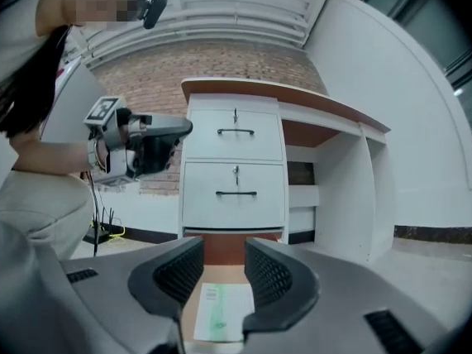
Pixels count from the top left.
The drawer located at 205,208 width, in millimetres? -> Around 185 mm.
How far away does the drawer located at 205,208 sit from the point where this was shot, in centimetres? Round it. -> Around 35 cm.
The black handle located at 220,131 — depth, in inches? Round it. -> Around 15 in.
